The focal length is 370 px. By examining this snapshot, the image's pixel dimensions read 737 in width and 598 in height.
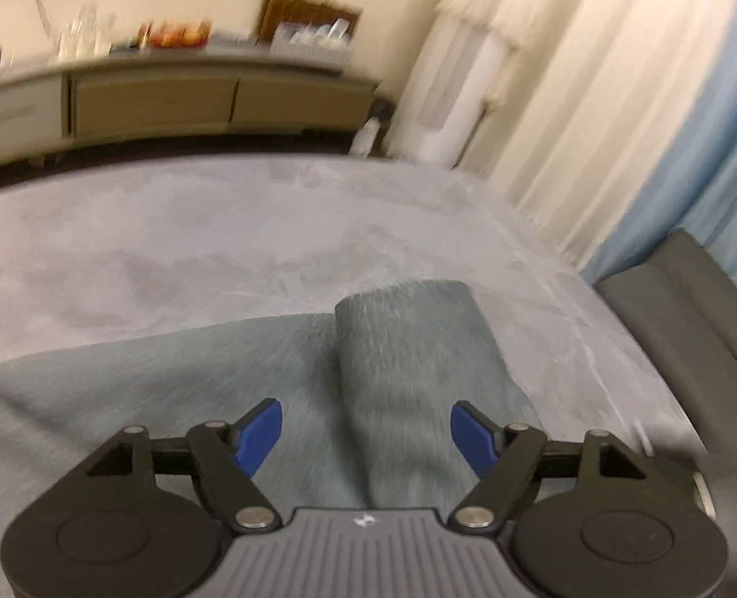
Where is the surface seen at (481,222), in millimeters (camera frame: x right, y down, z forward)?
(165, -114, 521)

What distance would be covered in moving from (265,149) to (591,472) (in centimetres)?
137.9

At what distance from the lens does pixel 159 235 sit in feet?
0.96

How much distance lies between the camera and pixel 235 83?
3.278ft

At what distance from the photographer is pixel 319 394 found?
23.3cm

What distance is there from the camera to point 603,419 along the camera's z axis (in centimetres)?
31.3

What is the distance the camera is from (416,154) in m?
1.59

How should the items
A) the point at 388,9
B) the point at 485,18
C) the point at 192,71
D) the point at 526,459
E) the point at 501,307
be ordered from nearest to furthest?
the point at 526,459, the point at 501,307, the point at 192,71, the point at 485,18, the point at 388,9

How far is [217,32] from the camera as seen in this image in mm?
1079

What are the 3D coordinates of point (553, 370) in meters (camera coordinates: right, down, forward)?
(0.188, 0.070, 0.340)

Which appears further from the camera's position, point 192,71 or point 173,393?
point 192,71

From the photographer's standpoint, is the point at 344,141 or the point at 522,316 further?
the point at 344,141

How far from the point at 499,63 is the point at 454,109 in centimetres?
30.5

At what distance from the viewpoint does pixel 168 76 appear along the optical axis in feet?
2.85

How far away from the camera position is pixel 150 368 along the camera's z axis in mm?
203

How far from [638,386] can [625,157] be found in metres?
1.25

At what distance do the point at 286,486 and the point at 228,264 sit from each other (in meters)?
0.19

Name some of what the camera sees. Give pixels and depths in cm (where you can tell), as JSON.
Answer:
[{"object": "grey-green garment", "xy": [403, 342]}, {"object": "grey bedspread", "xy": [165, 243], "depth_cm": 28.8}]
